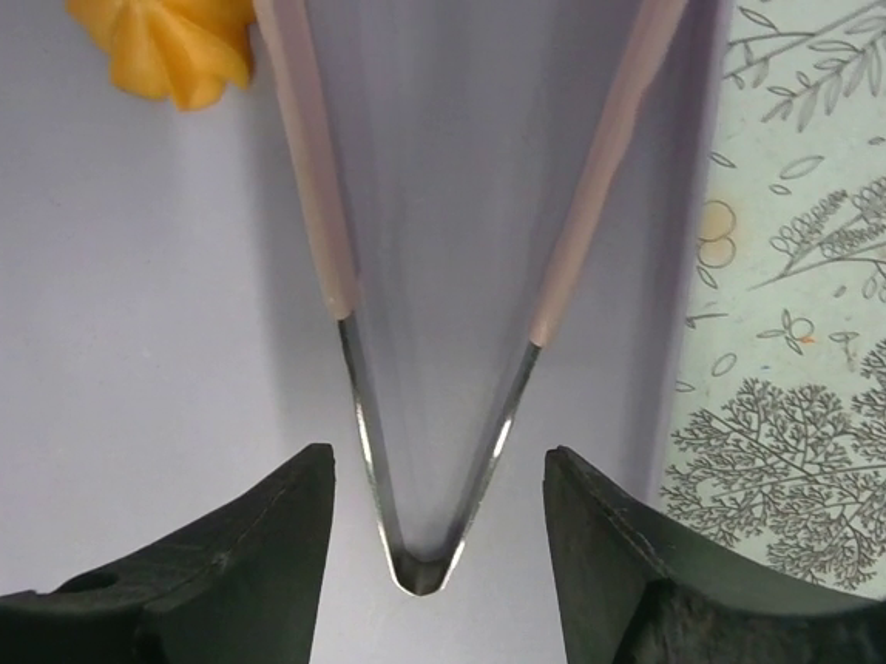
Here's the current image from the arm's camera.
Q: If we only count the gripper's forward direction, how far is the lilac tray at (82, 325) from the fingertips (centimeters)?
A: Close to 4.6 cm.
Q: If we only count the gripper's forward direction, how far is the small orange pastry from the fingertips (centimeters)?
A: Close to 6.3 cm.
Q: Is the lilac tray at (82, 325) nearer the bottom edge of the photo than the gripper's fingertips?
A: No.
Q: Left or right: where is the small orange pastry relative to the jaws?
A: The answer is left.
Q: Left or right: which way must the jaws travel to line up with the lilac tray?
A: Looks like left.
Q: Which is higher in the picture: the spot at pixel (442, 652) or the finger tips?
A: The finger tips are higher in the picture.
